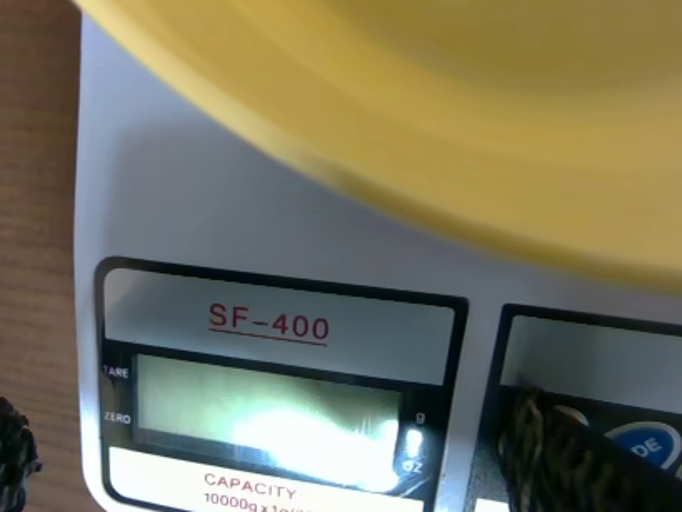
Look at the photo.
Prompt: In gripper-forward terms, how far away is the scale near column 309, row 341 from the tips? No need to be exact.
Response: 1 cm.

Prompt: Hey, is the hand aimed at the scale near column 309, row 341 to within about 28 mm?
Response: Yes.

